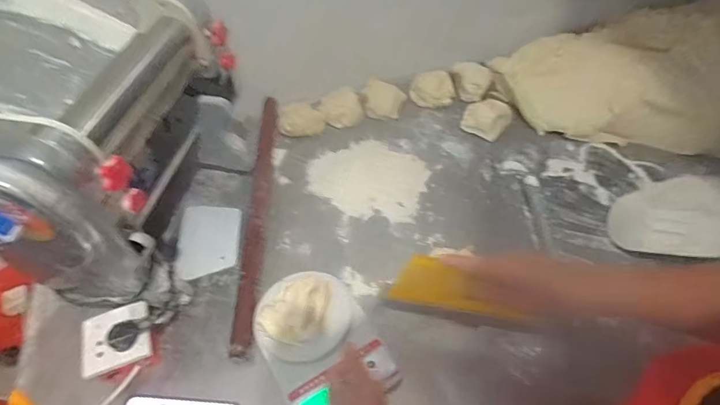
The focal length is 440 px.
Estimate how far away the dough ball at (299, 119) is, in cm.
92.0
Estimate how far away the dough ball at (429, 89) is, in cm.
97.6
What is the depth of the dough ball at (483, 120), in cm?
91.6
